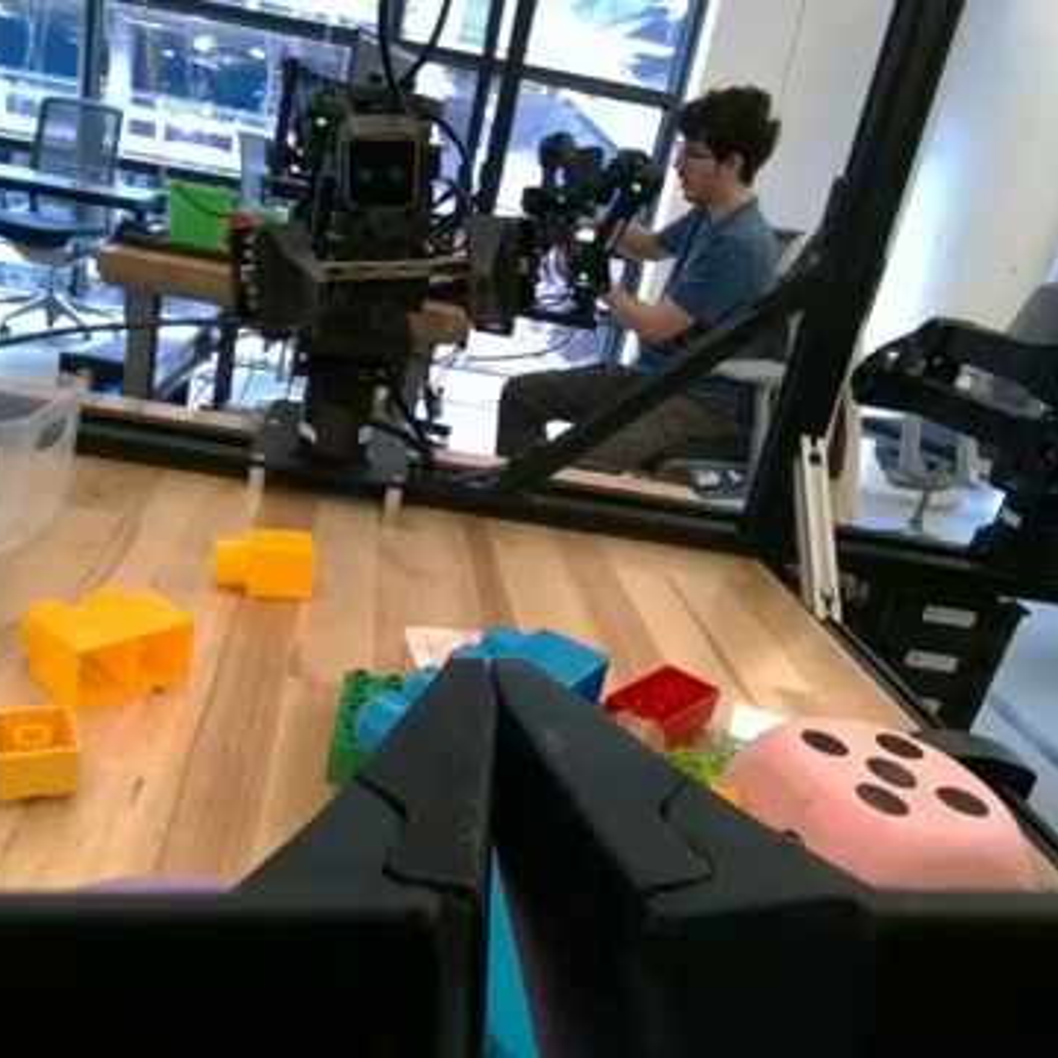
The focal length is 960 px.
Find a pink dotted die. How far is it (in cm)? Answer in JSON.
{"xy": [871, 809], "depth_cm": 31.1}
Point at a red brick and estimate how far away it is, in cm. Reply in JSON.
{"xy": [662, 706], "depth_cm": 46.8}
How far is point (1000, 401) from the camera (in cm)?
85.5
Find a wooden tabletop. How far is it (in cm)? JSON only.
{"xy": [260, 692], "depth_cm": 46.2}
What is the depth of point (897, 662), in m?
0.807
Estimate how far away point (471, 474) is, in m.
0.770
